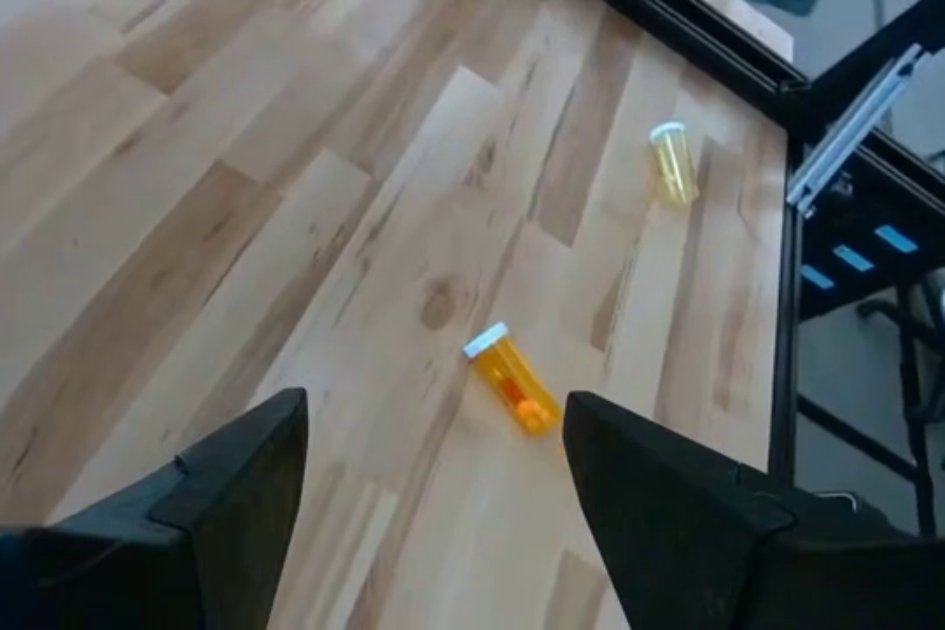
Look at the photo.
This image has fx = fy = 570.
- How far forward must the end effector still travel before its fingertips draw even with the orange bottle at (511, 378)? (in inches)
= 7.7
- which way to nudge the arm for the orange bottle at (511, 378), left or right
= right
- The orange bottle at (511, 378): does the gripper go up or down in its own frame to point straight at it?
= down
